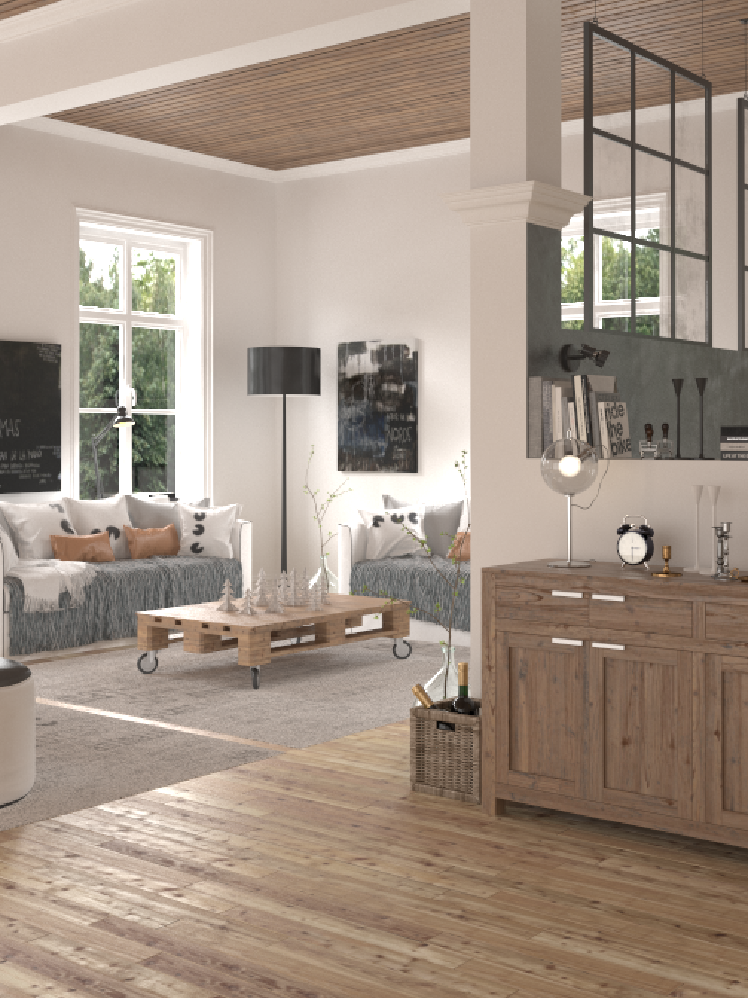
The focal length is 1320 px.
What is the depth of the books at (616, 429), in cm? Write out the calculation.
Opposite edges: (611, 399), (616, 458)
Real size ≈ 19.4 cm
Apparent size = √((616 - 611)² + (458 - 399)²) = 59 px
Depth = focal length · real size / apparent size = 1320 · 19.4 / 59 = 434.0 cm
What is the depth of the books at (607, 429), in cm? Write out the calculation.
Opposite edges: (605, 391), (611, 457)
Real size ≈ 21.9 cm
Apparent size = √((611 - 605)² + (457 - 391)²) = 66 px
Depth = focal length · real size / apparent size = 1320 · 21.9 / 66 = 438.0 cm
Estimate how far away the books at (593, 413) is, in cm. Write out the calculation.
Opposite edges: (600, 376), (600, 456)
Real size ≈ 26.8 cm
Apparent size = 456 - 376 = 80 px
Depth = focal length · real size / apparent size = 1320 · 26.8 / 80 = 442.2 cm
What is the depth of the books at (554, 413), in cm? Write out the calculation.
Opposite edges: (549, 379), (549, 445)
Real size ≈ 22.3 cm
Apparent size = 445 - 379 = 66 px
Depth = focal length · real size / apparent size = 1320 · 22.3 / 66 = 446.0 cm
